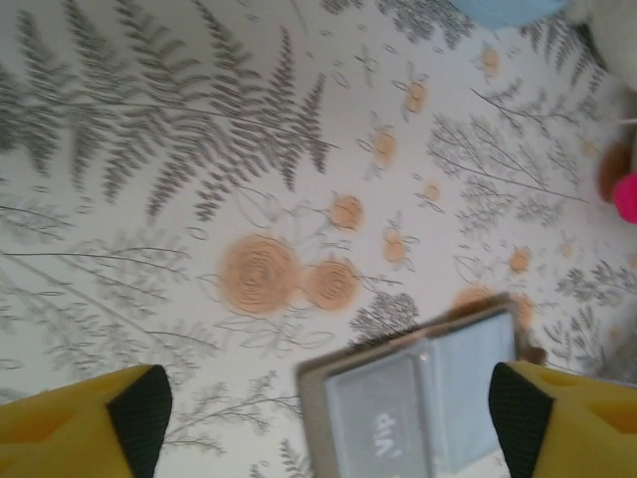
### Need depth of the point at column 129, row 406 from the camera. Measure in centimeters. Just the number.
7.6

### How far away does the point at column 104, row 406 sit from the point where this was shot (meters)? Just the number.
0.069

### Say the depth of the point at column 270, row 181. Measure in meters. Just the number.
0.191

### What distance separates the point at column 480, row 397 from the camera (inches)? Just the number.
10.1

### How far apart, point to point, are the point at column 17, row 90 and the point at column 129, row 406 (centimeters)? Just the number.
14.0

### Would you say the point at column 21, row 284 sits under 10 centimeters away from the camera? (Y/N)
N

